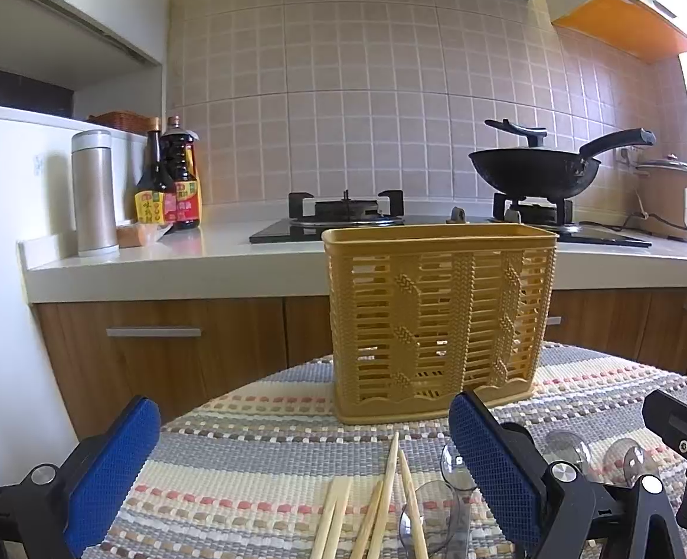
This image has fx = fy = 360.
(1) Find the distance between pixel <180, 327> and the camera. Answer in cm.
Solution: Looks like 42.1 cm.
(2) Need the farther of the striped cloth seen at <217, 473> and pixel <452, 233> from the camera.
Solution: Pixel <452, 233>.
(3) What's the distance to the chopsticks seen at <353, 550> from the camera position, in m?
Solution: The chopsticks seen at <353, 550> sits about 0.159 m away.
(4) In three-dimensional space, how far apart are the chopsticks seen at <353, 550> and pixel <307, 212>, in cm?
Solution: ~63.2 cm
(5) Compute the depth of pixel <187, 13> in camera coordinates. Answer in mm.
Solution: The camera is 808 mm from pixel <187, 13>.
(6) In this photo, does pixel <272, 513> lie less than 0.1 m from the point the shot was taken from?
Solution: No
